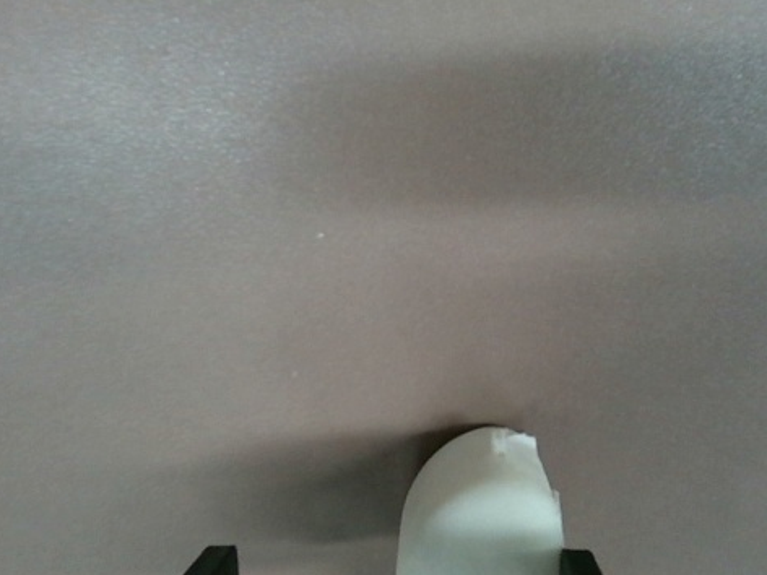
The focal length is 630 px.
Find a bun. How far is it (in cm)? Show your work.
Location: (481, 562)
Opposite edges: (395, 569), (559, 559)
Apparent size = √((559 − 395)² + (569 − 559)²) = 164 px
Real size ≈ 3.8 cm
Depth = focal length × real size / apparent size = 630 × 3.8 / 164 = 14.6 cm
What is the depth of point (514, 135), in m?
0.15
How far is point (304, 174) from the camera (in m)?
0.15
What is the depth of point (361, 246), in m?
0.15
